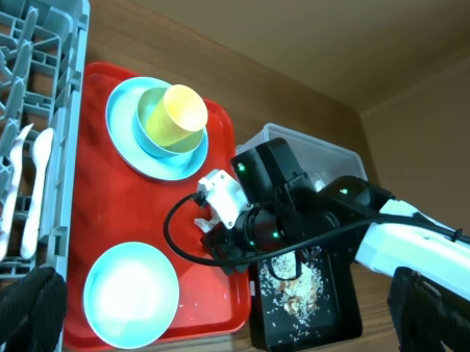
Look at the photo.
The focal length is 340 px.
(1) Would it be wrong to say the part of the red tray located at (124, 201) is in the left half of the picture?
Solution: no
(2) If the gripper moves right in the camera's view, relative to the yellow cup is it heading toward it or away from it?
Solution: away from it
